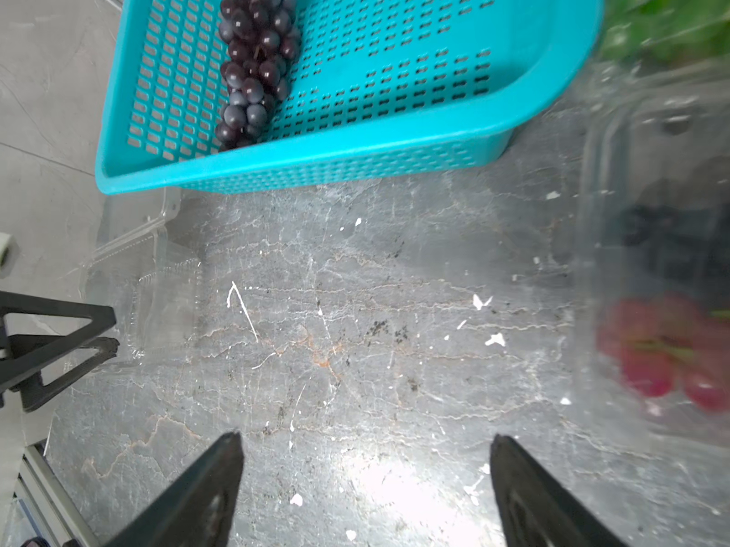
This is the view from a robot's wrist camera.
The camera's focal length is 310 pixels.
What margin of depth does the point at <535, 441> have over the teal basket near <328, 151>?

3.4 centimetres.

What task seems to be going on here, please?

Grapes appear to be being sorted or moved between a basket and clear containers.

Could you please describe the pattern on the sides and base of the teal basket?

Rows of small holes

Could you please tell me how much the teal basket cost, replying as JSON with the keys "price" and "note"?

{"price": null, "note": "I'm sorry, the price can't be told from the photo."}

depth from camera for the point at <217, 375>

31.1 centimetres.

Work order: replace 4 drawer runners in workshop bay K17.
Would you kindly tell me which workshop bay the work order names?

The work order names workshop bay K17.

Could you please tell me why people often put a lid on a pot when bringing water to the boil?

A lid keeps heat and steam in, so the water boils sooner.

